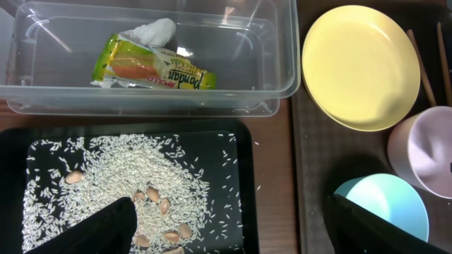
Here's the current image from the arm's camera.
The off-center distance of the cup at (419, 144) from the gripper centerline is 28.6 cm right.
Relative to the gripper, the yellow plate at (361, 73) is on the right.
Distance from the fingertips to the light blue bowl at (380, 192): 30.4 cm.
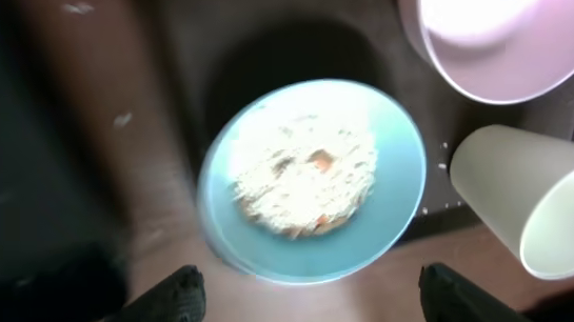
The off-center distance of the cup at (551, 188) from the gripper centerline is 11.7 cm right.
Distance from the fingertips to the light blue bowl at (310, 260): 11.5 cm.
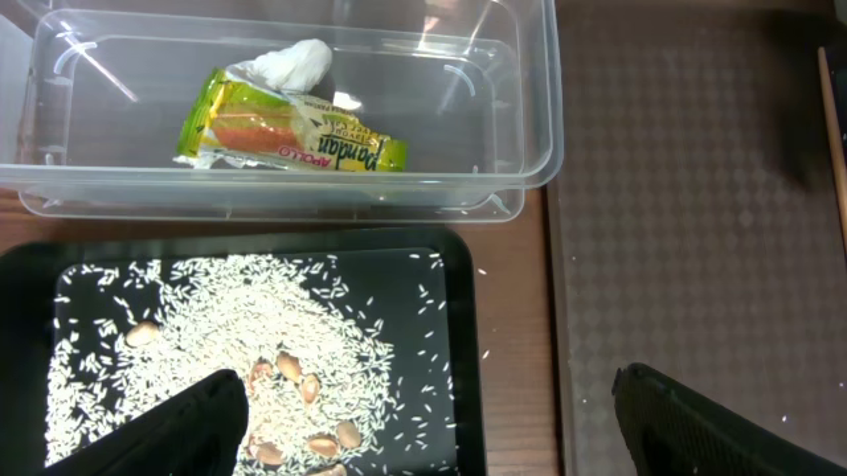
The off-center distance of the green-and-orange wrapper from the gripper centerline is 9.0 cm left.
